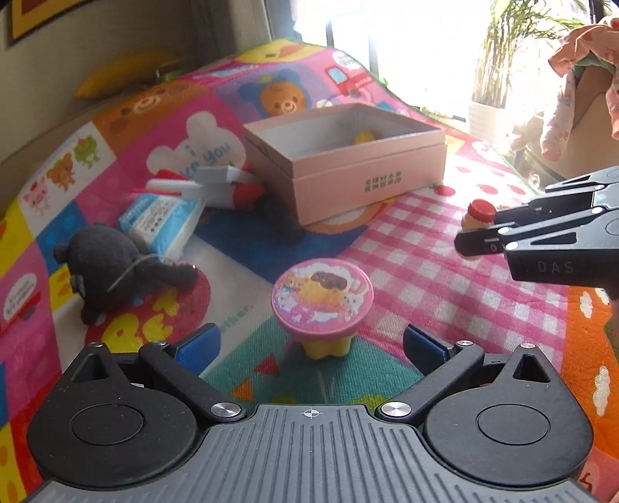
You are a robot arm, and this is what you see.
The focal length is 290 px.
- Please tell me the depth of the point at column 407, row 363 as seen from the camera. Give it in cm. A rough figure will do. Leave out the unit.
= 16
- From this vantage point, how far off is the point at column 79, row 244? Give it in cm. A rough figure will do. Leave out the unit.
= 19
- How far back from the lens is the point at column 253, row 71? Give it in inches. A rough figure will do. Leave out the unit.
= 18
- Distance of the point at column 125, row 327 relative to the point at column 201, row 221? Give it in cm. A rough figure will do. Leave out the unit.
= 16
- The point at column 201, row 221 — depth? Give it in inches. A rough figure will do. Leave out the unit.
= 13
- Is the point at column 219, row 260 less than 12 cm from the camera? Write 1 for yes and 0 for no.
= 0
